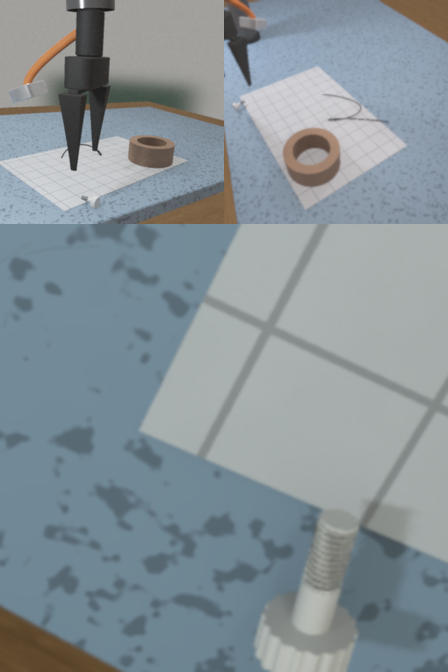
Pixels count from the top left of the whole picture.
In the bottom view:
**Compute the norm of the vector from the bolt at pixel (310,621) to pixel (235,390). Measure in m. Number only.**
0.047

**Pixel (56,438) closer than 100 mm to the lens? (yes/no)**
no

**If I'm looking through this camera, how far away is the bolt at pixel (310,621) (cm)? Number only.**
19.4

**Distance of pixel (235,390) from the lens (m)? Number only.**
0.187

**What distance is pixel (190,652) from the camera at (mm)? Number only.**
218

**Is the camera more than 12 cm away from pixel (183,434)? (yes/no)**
yes

